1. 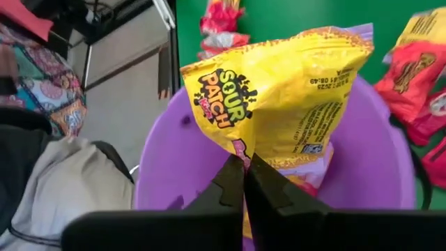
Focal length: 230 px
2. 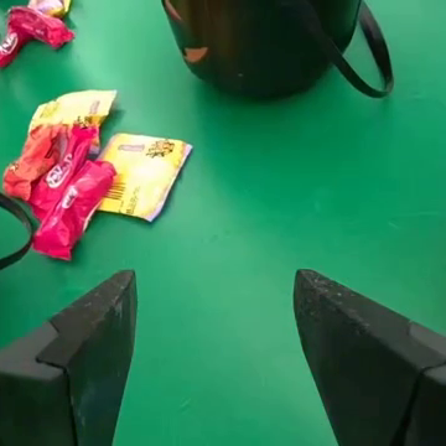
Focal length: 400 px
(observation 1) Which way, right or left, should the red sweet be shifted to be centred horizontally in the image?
left
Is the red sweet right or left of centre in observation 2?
left
